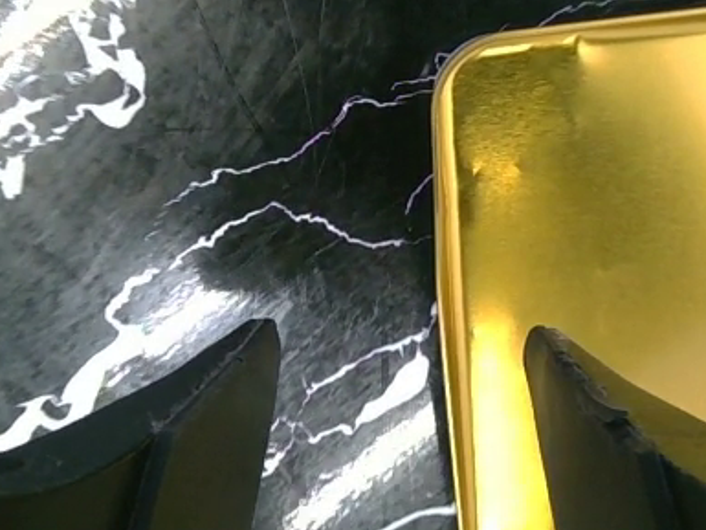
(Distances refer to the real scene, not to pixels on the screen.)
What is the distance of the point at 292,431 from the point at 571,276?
84 millimetres

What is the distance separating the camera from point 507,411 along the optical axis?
0.194 metres

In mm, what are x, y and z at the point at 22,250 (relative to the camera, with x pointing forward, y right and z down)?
(171, -76, -3)

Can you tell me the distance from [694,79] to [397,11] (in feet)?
0.237

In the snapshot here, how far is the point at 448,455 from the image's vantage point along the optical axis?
199 millimetres

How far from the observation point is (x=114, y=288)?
0.176 metres

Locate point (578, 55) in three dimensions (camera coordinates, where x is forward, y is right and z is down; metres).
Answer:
(0.159, 0.052, -0.048)

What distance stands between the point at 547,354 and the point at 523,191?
0.165ft

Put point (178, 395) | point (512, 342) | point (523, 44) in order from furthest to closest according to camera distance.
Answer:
point (512, 342)
point (523, 44)
point (178, 395)

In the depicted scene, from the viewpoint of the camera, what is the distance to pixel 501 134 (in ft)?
0.542

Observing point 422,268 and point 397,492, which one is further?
point 397,492

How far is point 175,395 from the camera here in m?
0.105

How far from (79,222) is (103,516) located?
0.112 metres

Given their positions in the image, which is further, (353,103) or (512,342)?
(512,342)

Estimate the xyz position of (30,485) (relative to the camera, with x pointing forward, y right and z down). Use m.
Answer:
(0.070, -0.031, 0.021)

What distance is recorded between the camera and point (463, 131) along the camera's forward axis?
0.164 metres

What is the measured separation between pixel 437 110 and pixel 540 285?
5.3cm

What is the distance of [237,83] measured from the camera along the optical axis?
0.159 m

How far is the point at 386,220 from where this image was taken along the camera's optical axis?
172 mm

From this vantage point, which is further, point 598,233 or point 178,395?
point 598,233

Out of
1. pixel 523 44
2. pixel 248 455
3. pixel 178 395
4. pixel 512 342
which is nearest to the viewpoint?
pixel 178 395

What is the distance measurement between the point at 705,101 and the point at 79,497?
0.521ft

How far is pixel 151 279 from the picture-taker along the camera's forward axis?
0.175 m
